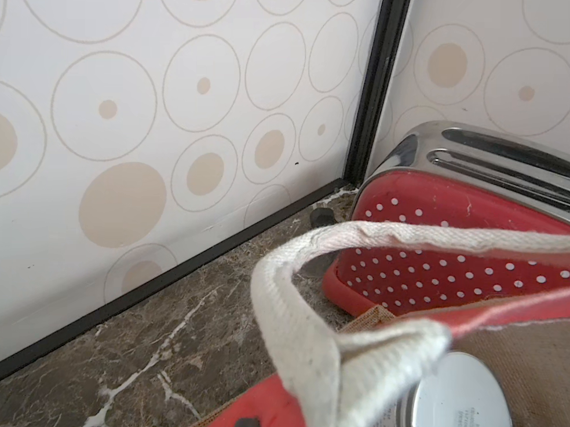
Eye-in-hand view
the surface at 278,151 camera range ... 23.3 inches.
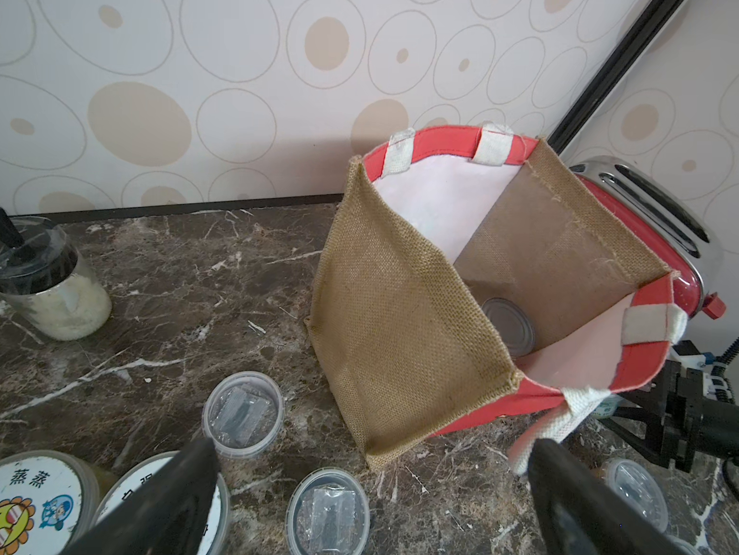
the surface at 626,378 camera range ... 8.6 inches.
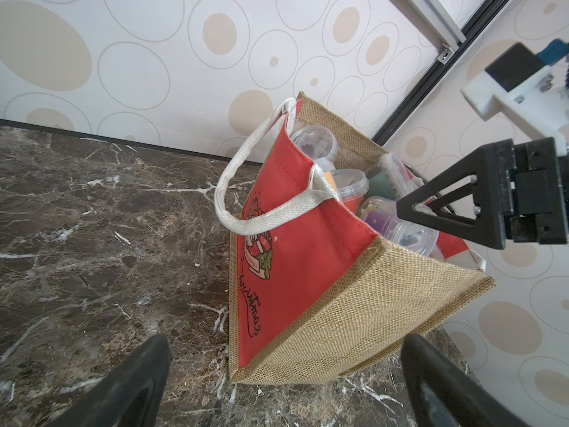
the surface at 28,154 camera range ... 13.0 inches.
